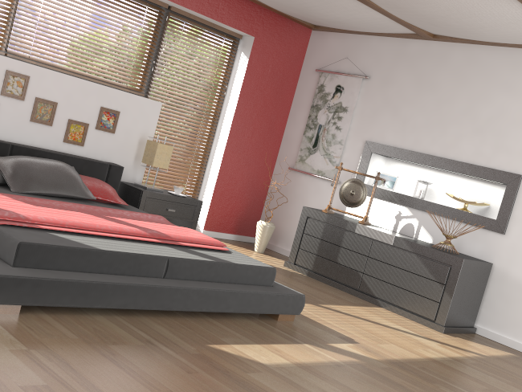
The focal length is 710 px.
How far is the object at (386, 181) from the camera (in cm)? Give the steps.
Edges: (377, 172), (396, 177)
Physical size ≈ 19.0 cm
Size in pixels = √((396 - 377)² + (177 - 172)²) = 20 px
Depth = focal length × physical size / size in pixels = 710 × 19.0 / 20 = 674.5 cm
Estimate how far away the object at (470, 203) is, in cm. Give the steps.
Edges: (445, 193), (489, 205)
Physical size ≈ 40.0 cm
Size in pixels = √((489 - 445)² + (205 - 193)²) = 46 px
Depth = focal length × physical size / size in pixels = 710 × 40.0 / 46 = 617.4 cm
